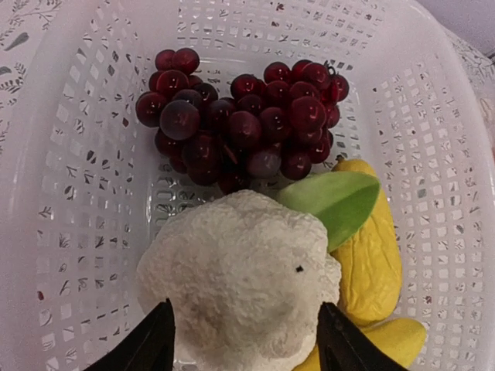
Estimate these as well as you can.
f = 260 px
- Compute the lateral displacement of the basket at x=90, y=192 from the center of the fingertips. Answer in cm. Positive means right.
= -7.7
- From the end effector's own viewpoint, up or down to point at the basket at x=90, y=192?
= up
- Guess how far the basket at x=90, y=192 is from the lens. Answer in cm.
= 11.5
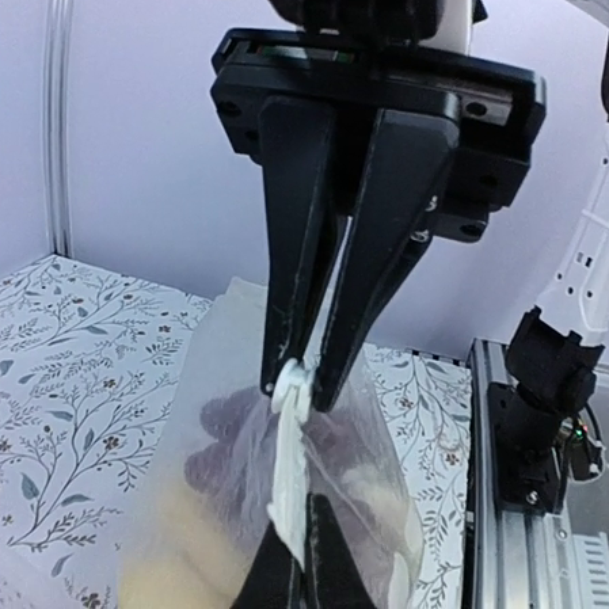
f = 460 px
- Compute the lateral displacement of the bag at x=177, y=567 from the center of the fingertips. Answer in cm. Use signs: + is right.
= -8.7
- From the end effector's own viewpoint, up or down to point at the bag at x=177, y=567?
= down
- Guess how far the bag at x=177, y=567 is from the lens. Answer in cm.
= 27.1
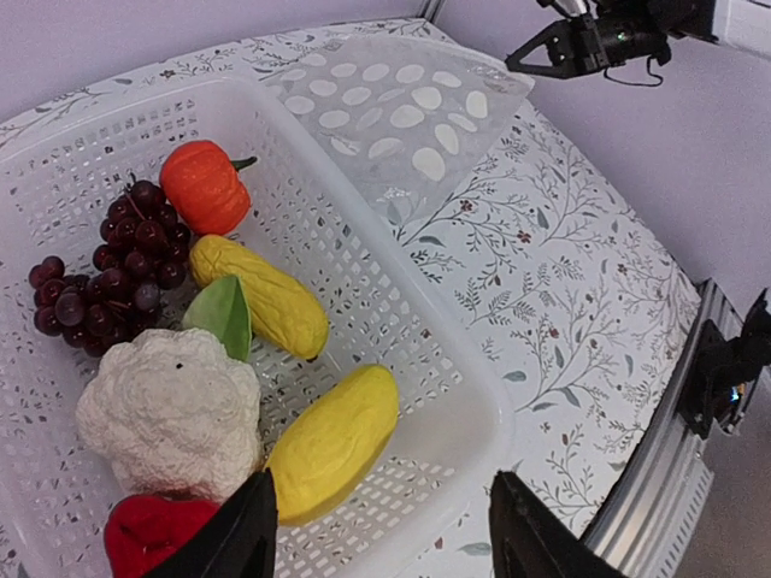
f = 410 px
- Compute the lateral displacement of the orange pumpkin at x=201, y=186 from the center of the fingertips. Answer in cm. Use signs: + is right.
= -12.7
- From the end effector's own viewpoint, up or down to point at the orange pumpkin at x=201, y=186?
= up
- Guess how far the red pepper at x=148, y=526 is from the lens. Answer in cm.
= 14.8
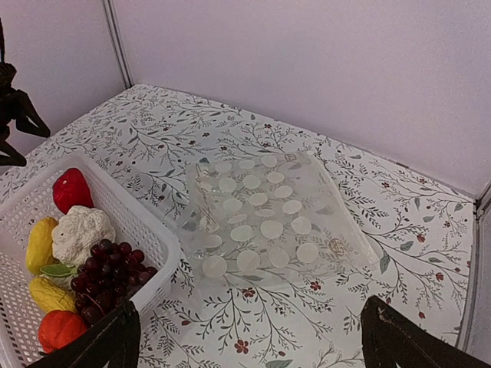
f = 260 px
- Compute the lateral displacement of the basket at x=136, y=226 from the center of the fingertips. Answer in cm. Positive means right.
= -14.5
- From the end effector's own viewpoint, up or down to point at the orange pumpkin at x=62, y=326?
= down
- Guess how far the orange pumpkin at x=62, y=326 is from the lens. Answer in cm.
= 21.7
